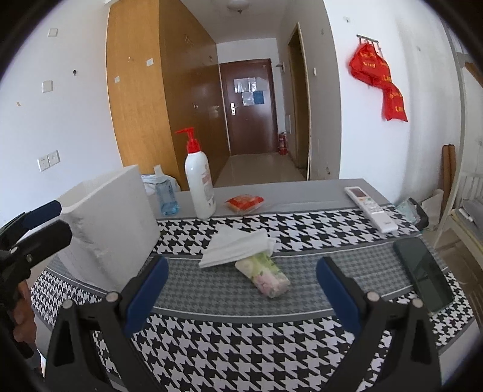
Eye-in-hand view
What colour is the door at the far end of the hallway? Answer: Dark reddish brown
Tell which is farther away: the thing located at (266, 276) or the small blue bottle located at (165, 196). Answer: The small blue bottle
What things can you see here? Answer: There are a white pump bottle, a bluish bottle, a green packet, a white cloth, an orange-red packet, a keyboard-like white object, a dark flat rectangle, a white bin-like box and a red bag hanging on the wall.
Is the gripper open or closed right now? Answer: It's open
